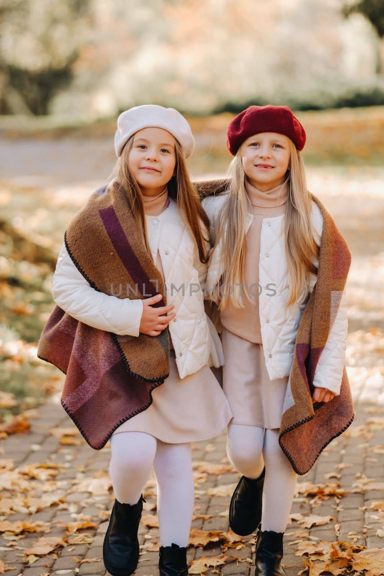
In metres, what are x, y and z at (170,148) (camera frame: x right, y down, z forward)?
(-0.09, -0.57, 2.82)

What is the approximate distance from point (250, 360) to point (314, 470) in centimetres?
137

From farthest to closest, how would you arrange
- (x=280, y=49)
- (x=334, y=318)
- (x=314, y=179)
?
(x=280, y=49), (x=314, y=179), (x=334, y=318)

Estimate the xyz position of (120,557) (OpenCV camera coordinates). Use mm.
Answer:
(-282, 1057, 2699)

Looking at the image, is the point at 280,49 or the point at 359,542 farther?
the point at 280,49

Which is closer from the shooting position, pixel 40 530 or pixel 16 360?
pixel 40 530

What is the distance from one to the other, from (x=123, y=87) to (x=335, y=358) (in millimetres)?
22921

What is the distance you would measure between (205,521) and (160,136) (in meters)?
1.92

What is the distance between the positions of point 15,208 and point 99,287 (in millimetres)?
9107

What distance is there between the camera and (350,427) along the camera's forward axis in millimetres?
4539

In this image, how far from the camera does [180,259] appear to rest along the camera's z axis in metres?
2.80

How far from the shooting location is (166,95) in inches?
934

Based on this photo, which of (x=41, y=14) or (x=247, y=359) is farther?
(x=41, y=14)

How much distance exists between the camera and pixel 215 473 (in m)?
4.02

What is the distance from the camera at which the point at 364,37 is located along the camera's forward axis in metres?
26.0

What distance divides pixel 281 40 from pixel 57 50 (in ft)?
32.1

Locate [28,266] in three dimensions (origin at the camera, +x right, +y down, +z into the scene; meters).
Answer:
(-1.87, -0.24, 7.88)

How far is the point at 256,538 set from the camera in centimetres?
308

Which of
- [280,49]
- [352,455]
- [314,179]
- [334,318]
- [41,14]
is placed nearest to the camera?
[334,318]

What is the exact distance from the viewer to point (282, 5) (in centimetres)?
3019

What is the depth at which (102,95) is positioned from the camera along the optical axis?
27078mm

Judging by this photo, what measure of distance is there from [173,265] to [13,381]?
311 cm

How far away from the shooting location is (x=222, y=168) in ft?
52.9
